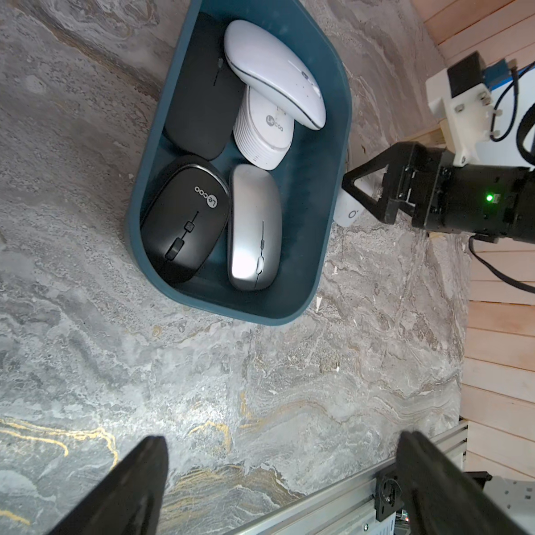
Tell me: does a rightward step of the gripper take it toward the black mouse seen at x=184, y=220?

Nope

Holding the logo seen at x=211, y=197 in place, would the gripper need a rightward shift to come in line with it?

Nope

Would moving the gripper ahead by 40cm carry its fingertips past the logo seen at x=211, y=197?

Yep

